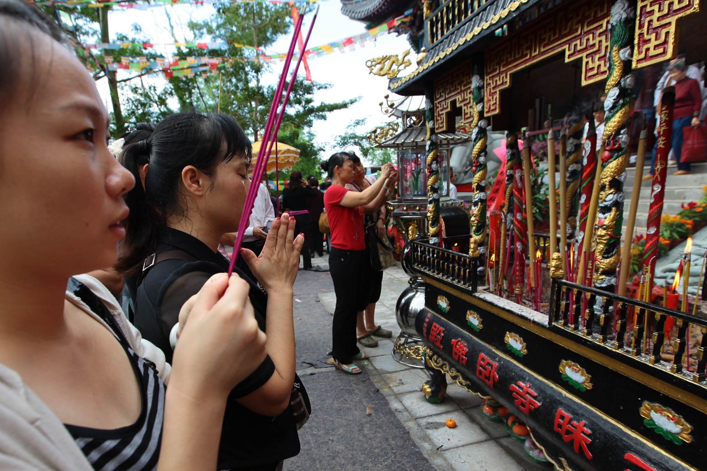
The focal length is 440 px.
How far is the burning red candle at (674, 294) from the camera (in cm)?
213.1
